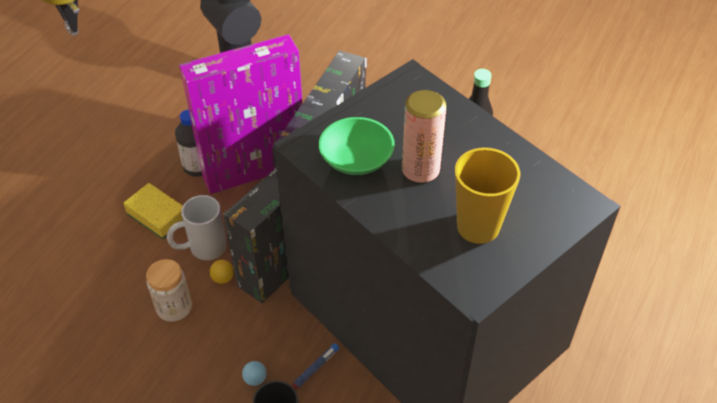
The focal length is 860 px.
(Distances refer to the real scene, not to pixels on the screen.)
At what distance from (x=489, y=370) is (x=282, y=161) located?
42.2 cm

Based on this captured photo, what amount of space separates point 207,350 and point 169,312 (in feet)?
0.308

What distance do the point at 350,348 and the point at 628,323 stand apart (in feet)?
1.608

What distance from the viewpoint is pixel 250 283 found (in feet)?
4.921

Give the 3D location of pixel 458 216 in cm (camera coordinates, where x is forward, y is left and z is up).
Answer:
(112.3, -13.1, -1.9)

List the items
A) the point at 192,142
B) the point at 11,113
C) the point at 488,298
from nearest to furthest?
the point at 488,298 → the point at 192,142 → the point at 11,113

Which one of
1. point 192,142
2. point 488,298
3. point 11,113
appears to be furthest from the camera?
point 11,113

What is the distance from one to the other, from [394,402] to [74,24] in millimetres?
870

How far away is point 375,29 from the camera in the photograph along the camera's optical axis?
201.8 cm

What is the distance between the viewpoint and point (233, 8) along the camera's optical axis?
1683mm

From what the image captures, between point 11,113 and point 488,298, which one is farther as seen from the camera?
point 11,113

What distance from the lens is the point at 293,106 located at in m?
1.610

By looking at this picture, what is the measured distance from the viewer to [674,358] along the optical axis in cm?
145.3

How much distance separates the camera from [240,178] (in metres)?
1.693

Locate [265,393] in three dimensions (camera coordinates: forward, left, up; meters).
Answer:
(1.352, 0.147, -0.302)

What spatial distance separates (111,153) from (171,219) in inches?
10.11

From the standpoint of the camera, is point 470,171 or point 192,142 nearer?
point 470,171

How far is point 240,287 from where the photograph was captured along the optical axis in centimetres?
154.3

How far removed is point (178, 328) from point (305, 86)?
650 mm

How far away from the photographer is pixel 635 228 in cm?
163.4

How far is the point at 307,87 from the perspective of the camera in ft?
6.204

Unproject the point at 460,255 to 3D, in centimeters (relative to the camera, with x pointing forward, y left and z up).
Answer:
(112.4, -13.4, -7.1)
